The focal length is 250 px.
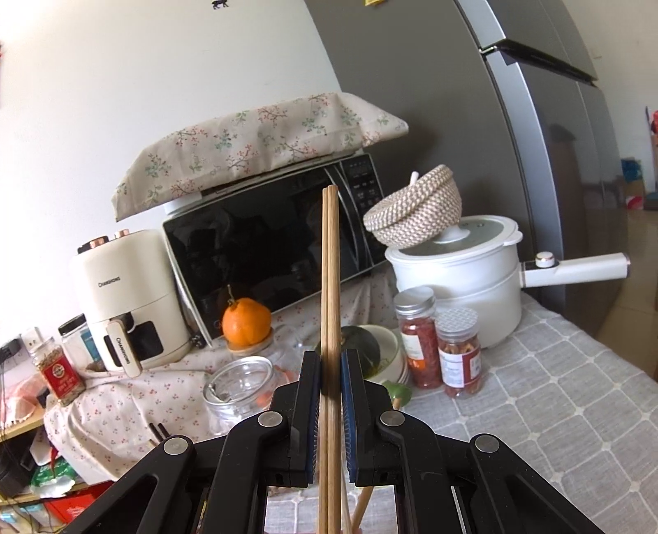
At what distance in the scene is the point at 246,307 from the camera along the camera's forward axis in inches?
17.76

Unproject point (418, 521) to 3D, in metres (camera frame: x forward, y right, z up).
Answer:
(0.043, 0.017, -0.048)

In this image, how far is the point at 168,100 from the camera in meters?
0.706

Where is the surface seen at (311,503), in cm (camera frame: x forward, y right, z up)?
(28.5, -2.3, -27.0)

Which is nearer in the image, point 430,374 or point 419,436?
point 419,436

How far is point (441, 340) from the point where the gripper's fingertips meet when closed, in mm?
278

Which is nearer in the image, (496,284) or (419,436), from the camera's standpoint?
(419,436)

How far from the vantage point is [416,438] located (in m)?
0.068

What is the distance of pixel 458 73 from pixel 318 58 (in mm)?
587

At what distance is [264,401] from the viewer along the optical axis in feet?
0.928

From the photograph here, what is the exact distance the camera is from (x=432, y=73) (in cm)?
56.4

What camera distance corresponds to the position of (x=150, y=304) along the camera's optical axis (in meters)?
0.546

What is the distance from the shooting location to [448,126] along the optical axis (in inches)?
23.91

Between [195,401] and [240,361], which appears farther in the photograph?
[195,401]

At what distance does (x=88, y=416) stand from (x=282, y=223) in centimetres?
60.5

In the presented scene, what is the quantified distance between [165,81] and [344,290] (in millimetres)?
831

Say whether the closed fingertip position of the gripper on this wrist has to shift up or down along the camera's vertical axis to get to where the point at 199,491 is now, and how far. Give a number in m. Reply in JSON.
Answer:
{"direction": "down", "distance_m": 0.020}

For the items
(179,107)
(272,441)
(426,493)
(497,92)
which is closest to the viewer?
(426,493)

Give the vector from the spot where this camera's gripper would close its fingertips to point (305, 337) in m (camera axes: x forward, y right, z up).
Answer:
(0.529, -0.055, -0.099)

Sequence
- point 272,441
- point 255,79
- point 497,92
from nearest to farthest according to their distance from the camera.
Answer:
point 272,441 → point 497,92 → point 255,79

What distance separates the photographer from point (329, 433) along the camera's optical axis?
0.109 meters

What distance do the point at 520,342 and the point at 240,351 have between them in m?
0.460

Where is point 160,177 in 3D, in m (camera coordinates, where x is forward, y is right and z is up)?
(0.437, -0.288, 0.168)

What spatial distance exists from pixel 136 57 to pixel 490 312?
1.164 m

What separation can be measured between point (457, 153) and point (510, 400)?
54.3 centimetres

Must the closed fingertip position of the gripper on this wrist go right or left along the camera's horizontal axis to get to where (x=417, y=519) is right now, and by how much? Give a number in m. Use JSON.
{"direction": "right", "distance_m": 0.016}

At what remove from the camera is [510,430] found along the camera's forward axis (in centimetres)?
28.9
